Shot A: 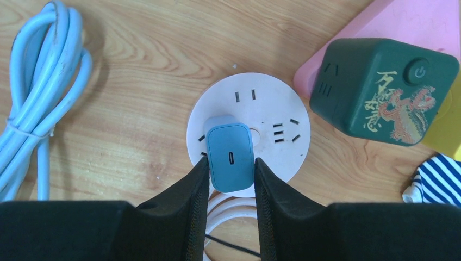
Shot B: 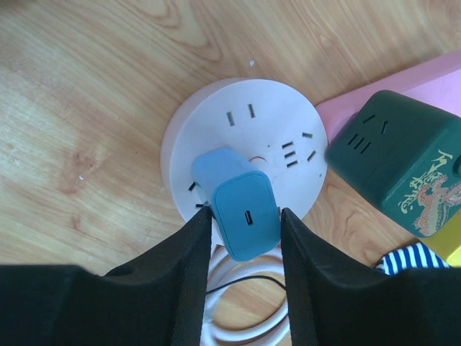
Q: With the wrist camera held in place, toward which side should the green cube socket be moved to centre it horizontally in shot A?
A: left
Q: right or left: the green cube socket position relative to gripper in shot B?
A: right
